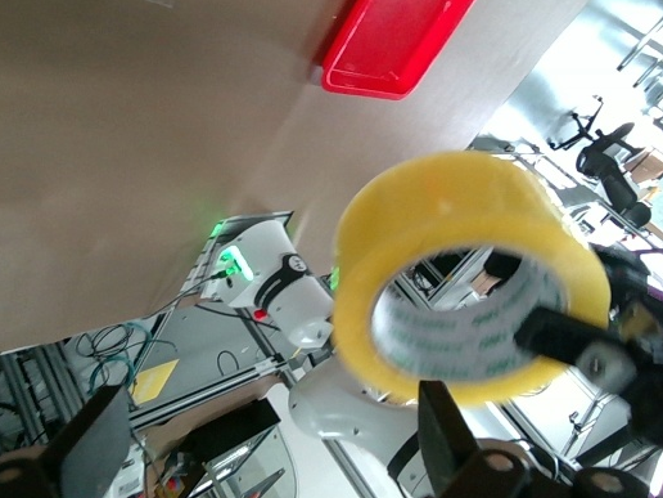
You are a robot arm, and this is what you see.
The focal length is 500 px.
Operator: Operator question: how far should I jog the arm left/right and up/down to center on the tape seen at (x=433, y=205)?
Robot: right: 9.0 cm, then up: 4.8 cm
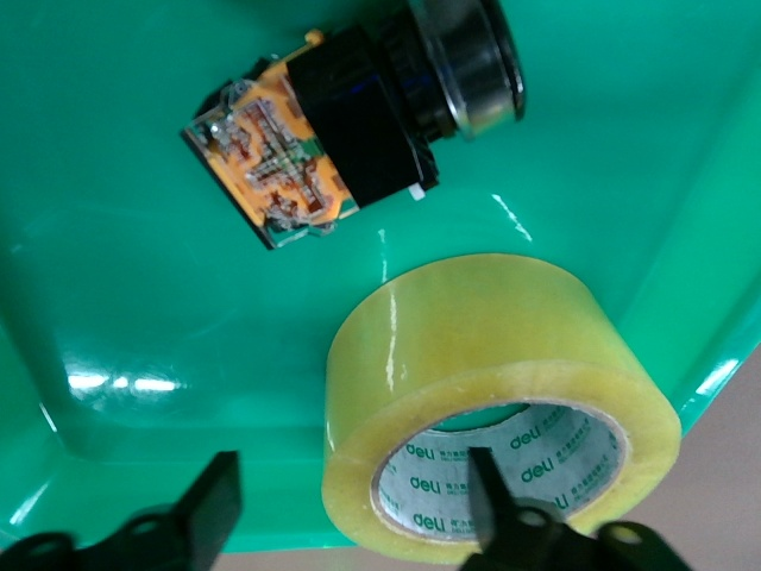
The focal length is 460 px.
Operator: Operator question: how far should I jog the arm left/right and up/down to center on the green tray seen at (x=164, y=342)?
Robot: left: 6.5 cm, then up: 4.5 cm
